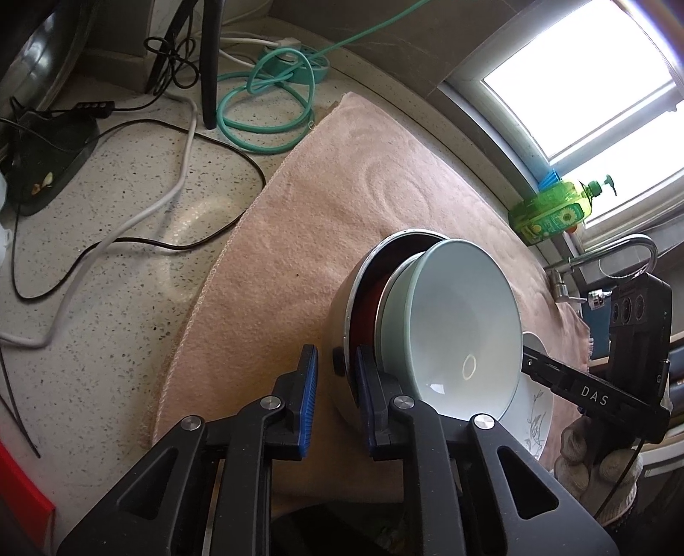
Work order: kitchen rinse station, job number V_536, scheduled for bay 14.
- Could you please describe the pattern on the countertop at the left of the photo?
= The countertop is pale with small dark speckles scattered across it.
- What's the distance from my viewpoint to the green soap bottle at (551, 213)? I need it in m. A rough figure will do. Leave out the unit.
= 0.39
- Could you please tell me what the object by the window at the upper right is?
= It is a green pump bottle that looks like dish soap.
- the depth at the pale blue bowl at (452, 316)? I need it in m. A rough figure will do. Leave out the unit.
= 0.15
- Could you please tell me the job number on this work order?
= V_536
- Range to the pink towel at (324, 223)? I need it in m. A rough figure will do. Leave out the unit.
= 0.21
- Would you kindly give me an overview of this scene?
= This is a kitchen counter beside a window and a sink, seen from above a dark gripper. Nested bowls stand on their side on a pinkish cloth, with another gripper reaching in from the right. Cables and a coiled teal cord lie on the speckled counter behind and to the left.
